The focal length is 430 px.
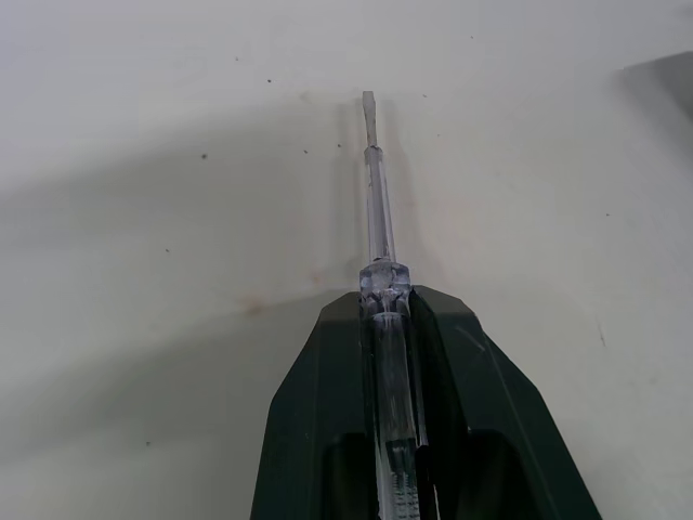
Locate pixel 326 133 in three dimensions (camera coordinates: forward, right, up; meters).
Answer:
(0.138, -0.008, 0.043)

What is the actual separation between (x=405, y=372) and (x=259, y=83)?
0.376 feet

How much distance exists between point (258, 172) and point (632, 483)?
0.404 ft

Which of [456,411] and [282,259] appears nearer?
[456,411]

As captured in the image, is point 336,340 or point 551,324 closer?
point 336,340

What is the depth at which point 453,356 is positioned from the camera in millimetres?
68

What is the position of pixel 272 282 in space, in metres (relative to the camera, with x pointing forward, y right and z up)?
(0.113, -0.021, -0.004)

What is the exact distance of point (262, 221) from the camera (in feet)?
0.398

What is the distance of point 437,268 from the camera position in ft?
0.385

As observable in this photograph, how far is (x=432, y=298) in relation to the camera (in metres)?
0.087

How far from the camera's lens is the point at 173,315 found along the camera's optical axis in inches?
4.19

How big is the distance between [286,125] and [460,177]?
0.059 m

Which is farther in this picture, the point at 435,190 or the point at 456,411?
the point at 435,190

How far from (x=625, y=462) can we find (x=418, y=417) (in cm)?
5.5

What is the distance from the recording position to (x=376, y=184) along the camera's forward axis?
11.9 cm

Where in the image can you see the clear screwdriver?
(375,206)

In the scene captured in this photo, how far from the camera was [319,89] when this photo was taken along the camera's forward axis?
5.79 inches

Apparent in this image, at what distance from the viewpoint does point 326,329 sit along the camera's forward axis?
0.077 m
